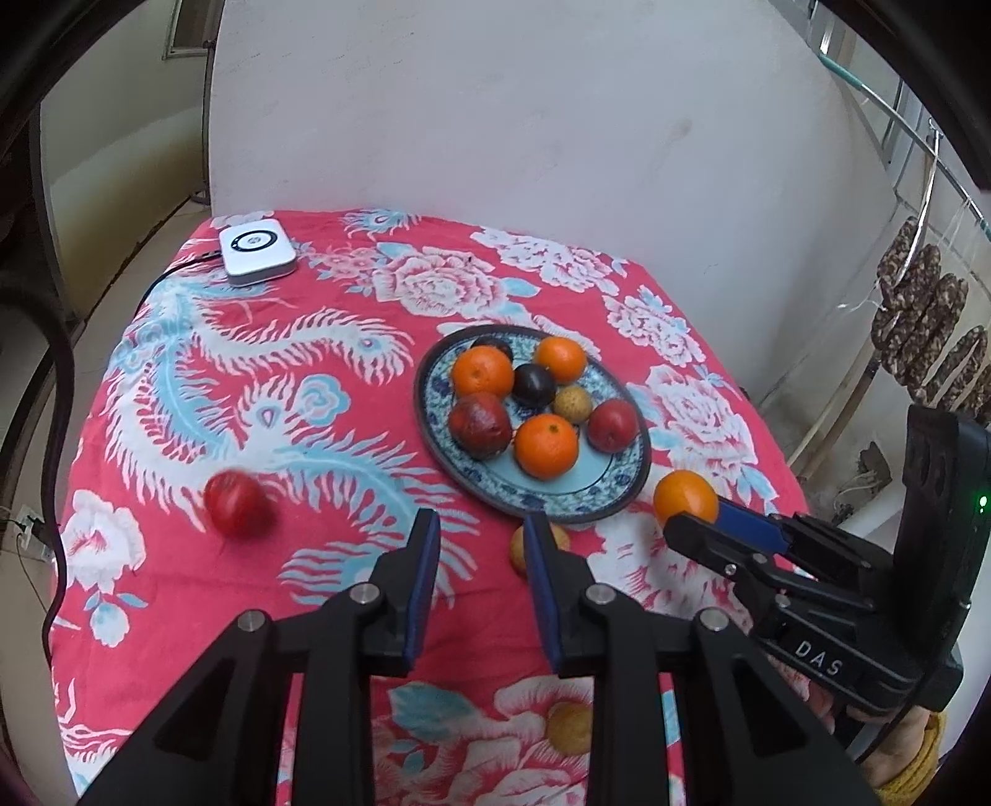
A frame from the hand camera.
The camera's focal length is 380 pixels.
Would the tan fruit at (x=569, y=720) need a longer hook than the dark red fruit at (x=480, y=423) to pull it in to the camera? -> no
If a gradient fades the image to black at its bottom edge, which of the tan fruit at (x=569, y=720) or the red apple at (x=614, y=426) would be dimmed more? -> the tan fruit
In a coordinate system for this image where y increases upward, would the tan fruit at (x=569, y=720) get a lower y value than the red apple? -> yes
